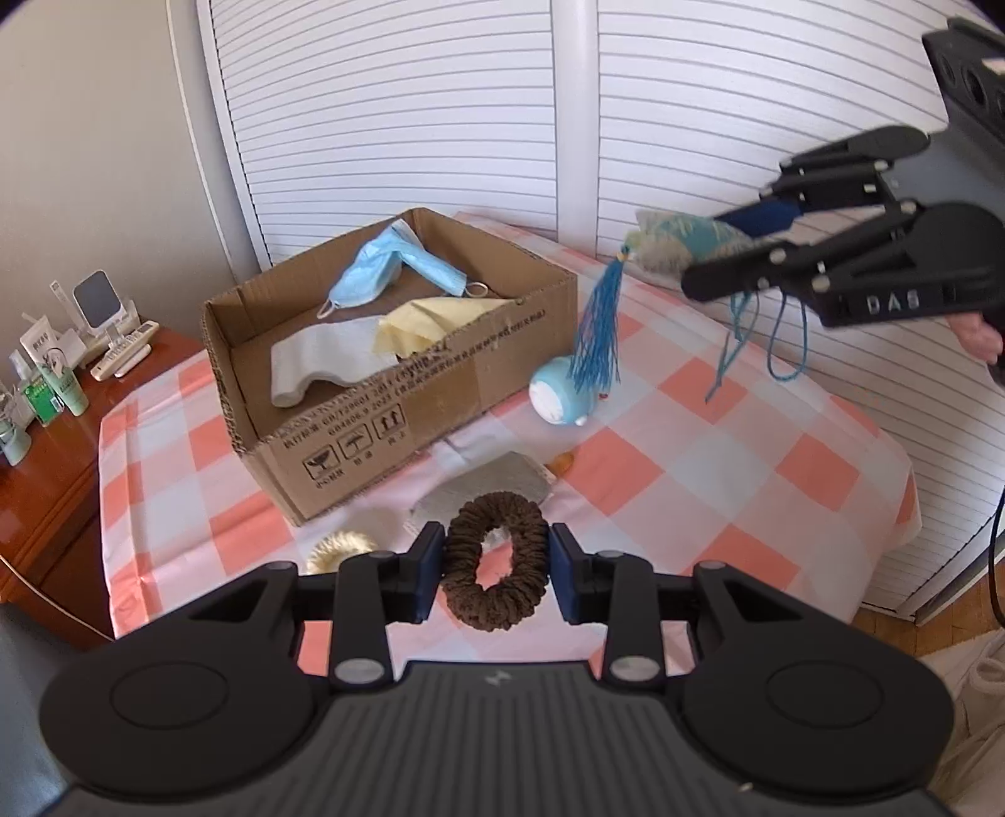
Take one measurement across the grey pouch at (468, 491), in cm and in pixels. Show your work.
Actual span ~ 8.5 cm
Endpoints: (416, 504), (549, 472)
Apparent span = sqrt((549 - 416)**2 + (504 - 472)**2) = 137 px
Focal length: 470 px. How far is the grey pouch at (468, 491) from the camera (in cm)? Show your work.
Distance = focal length * actual span / apparent span = 470 * 8.5 / 137 = 29.2 cm
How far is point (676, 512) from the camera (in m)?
0.275
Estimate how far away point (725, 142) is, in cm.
37.6
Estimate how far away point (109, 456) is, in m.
0.345
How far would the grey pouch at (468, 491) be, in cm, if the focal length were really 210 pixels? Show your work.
Distance = focal length * actual span / apparent span = 210 * 8.5 / 137 = 13.0 cm
